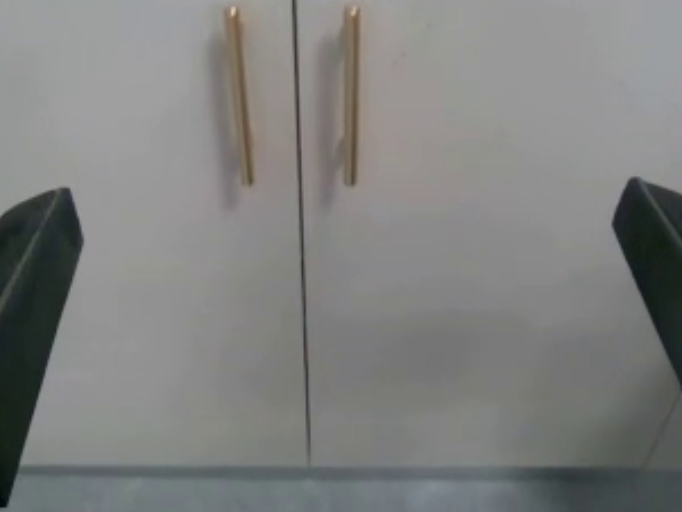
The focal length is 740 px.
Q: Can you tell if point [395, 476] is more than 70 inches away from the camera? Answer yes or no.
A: No
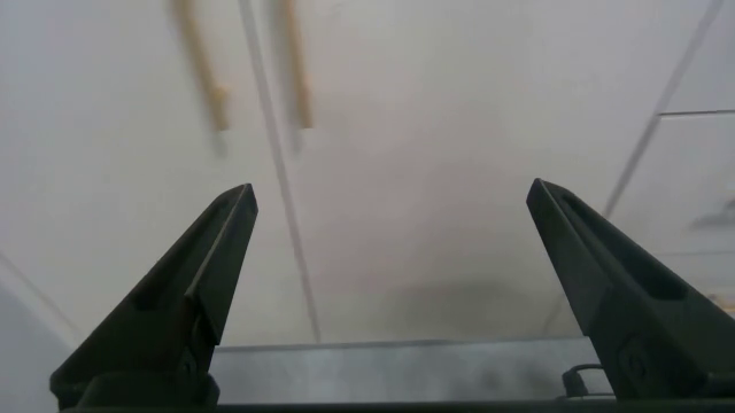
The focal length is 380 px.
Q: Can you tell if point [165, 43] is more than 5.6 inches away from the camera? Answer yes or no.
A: Yes
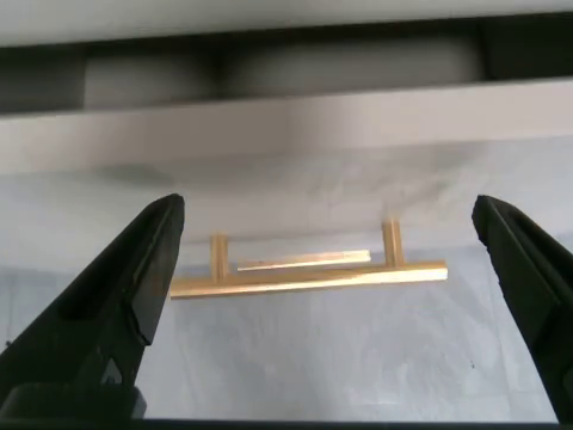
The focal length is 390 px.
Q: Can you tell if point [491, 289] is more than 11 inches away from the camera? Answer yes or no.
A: Yes
